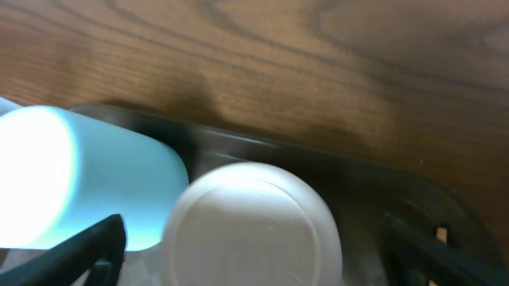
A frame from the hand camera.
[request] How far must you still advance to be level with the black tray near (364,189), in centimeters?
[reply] 5.8
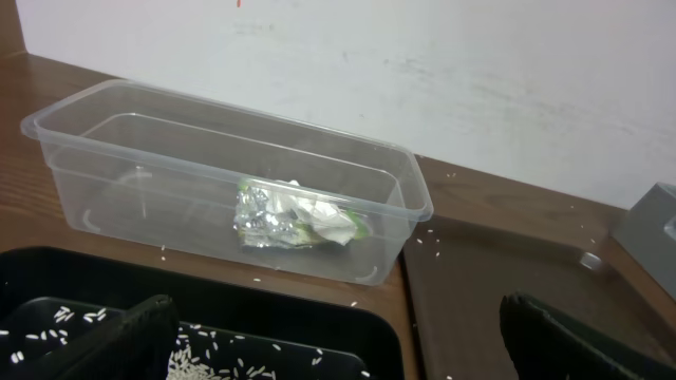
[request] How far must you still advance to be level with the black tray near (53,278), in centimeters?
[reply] 11.3
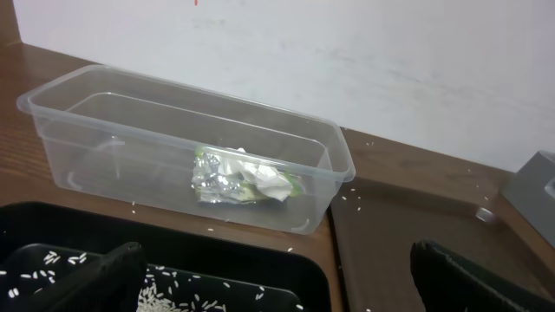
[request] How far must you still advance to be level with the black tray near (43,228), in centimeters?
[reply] 11.3
